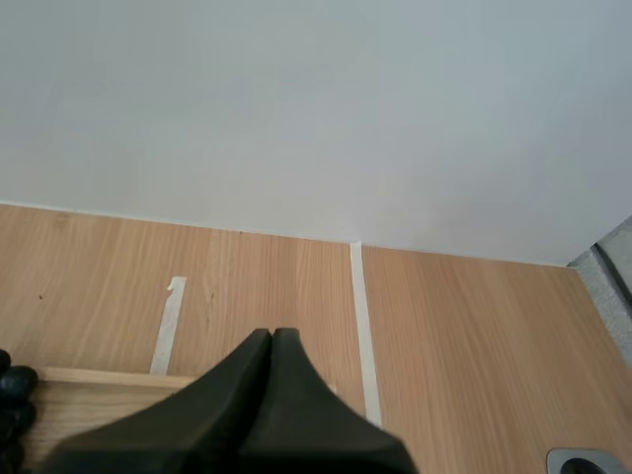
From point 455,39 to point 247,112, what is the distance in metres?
0.15

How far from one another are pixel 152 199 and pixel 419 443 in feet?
0.99

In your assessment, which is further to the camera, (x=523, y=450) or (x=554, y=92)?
(x=523, y=450)

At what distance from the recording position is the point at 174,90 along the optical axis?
259 mm

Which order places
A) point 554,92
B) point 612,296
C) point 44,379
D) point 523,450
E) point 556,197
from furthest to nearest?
1. point 612,296
2. point 556,197
3. point 523,450
4. point 554,92
5. point 44,379

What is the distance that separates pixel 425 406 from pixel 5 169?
1.293ft

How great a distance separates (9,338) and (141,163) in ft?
0.53

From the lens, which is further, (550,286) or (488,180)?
(550,286)

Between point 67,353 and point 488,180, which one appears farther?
point 488,180

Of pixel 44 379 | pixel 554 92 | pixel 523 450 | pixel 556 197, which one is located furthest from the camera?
pixel 556 197

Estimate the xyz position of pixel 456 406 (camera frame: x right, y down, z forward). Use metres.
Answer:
(0.114, 0.137, 0.314)

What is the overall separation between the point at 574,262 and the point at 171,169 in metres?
0.44

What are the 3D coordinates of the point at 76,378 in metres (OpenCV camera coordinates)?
(-0.158, 0.090, 0.248)

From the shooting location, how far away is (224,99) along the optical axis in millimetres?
265

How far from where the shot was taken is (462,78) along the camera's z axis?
0.848ft

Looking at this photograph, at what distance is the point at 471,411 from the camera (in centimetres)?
31.4

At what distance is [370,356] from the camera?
12.81 inches

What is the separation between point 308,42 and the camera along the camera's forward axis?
0.24 meters

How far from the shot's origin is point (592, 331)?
392 millimetres

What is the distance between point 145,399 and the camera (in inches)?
10.33

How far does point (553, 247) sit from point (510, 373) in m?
0.16

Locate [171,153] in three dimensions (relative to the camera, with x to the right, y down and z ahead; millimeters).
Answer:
(-117, -69, 303)

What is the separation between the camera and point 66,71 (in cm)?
24.6
